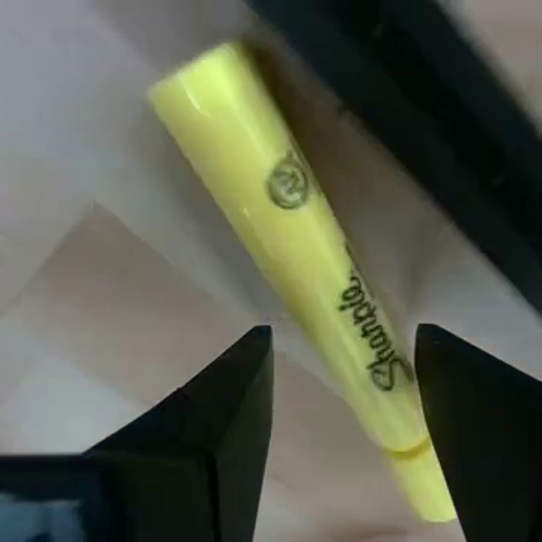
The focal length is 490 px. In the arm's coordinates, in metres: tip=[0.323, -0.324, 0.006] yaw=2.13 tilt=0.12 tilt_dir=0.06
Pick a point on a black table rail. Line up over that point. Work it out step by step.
Black table rail: pixel (490, 211)
Where the gripper would land: (354, 351)
Gap right in the picture ≈ 0.024 m
Gap up in the picture ≈ 0.035 m
Picture right, in the arm's axes = (cos(yaw), sin(yaw)) = (cos(2.13), sin(2.13)) = (-0.531, 0.848)
Picture up, in the arm's axes = (-sin(yaw), cos(yaw)) = (-0.848, -0.531)
Move = gap right * picture right + gap up * picture up = 0.024 * (-0.531, 0.848) + 0.035 * (-0.848, -0.531) = (-0.042, 0.002) m
Target = tip + move = (0.323, -0.324) + (-0.042, 0.002) = (0.281, -0.322) m
Length of the move = sqrt((-0.042)^2 + 0.002^2) = 0.042 m
Lined up already (within 0.02 m)? 0.042 >= 0.02, so no
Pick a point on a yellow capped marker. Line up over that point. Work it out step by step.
Yellow capped marker: pixel (309, 258)
Where the gripper would land: (354, 351)
Gap right in the picture ≈ -0.010 m
Gap up in the picture ≈ 0.026 m
Picture right, in the arm's axes = (cos(yaw), sin(yaw)) = (cos(2.13), sin(2.13)) = (-0.531, 0.848)
Picture up, in the arm's axes = (-sin(yaw), cos(yaw)) = (-0.848, -0.531)
Move = gap right * picture right + gap up * picture up = -0.010 * (-0.531, 0.848) + 0.026 * (-0.848, -0.531) = (-0.017, -0.022) m
Target = tip + move = (0.323, -0.324) + (-0.017, -0.022) = (0.306, -0.346) m
Length of the move = sqrt((-0.017)^2 + (-0.022)^2) = 0.028 m
Lined up already (within 0.02 m)? 0.028 >= 0.02, so no
